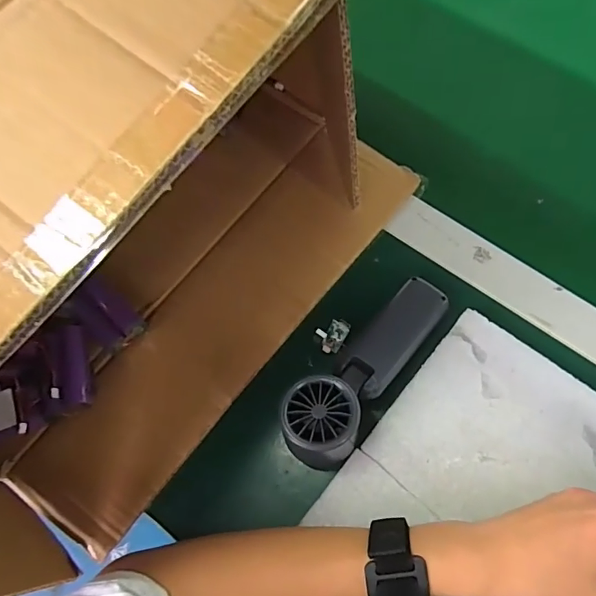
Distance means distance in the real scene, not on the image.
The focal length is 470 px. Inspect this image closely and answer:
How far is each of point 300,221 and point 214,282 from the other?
89 millimetres

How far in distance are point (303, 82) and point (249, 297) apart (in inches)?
8.39

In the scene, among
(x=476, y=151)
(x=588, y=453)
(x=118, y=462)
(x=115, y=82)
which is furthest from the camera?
(x=476, y=151)

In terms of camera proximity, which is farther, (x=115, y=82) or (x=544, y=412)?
(x=544, y=412)

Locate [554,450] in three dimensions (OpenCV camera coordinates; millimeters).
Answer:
(185, 109, 309)

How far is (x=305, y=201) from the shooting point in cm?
43.0

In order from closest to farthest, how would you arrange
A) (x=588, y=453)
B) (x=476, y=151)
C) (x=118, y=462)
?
1. (x=588, y=453)
2. (x=118, y=462)
3. (x=476, y=151)

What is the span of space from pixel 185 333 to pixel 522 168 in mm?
356

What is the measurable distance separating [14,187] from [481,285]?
1.026 feet

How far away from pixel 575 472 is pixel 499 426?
0.062 m

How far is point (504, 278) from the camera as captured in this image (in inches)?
14.97

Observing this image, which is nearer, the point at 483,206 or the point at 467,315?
the point at 467,315

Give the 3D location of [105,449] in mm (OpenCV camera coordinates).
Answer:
(-144, 116, 360)

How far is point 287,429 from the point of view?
30.3cm

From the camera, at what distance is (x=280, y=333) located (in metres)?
0.384

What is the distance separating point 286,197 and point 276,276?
0.246ft

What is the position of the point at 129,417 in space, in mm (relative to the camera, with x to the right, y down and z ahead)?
(-125, 93, 363)

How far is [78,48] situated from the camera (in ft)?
0.727

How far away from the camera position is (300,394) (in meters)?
0.314

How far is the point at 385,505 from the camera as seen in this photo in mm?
312

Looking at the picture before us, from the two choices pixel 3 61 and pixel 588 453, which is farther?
pixel 588 453

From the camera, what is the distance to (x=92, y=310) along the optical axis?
406 millimetres

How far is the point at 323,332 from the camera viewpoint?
14.08 inches
